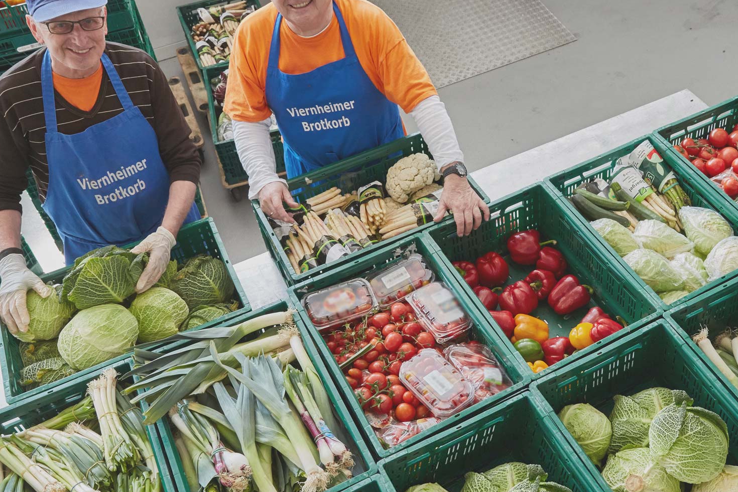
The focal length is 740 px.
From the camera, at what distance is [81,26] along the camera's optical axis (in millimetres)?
2819

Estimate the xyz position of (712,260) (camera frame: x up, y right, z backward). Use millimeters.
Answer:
(-57, 1353, -2859)

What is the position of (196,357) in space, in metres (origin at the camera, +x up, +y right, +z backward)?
(-0.39, -0.61, -2.66)

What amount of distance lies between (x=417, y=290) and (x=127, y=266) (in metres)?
1.11

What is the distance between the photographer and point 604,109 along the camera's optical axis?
5674 millimetres

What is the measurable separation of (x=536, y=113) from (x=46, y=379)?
13.6 feet

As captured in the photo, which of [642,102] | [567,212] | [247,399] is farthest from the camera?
[642,102]

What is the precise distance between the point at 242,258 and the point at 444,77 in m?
2.37

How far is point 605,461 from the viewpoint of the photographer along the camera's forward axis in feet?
8.31

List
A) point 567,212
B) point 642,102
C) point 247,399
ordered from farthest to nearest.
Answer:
point 642,102 > point 567,212 > point 247,399

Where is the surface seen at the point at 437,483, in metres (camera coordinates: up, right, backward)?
(-0.80, 0.23, -2.53)

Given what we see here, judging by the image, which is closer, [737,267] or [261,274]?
[737,267]

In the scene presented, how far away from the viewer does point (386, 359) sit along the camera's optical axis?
2.71 meters

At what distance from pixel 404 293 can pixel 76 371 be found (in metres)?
1.27

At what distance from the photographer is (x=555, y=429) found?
2355mm

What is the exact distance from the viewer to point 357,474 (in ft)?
8.03

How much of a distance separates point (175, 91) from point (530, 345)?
13.6 feet

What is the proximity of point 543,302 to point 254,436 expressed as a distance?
130cm

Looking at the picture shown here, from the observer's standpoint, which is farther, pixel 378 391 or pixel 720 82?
pixel 720 82

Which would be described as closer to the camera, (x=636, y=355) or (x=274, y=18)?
(x=636, y=355)

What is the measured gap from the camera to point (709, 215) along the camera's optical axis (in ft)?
9.86

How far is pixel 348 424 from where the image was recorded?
7.88 ft

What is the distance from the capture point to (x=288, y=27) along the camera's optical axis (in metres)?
3.15
